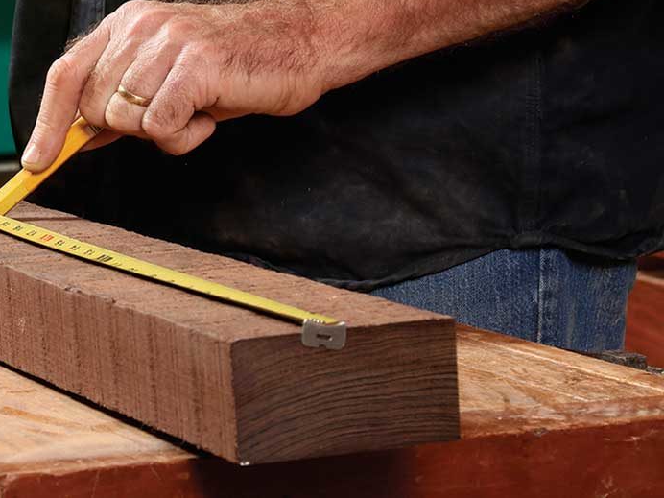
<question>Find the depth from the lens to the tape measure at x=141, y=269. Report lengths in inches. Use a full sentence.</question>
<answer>The tape measure at x=141, y=269 appears at a camera distance of 44.4 in.</answer>
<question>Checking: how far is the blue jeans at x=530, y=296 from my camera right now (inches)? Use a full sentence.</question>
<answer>Looking through the camera, the blue jeans at x=530, y=296 is about 52.8 in away.</answer>
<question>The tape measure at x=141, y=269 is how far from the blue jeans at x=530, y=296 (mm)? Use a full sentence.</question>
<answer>The Euclidean distance from the blue jeans at x=530, y=296 to the tape measure at x=141, y=269 measures 323 mm.</answer>
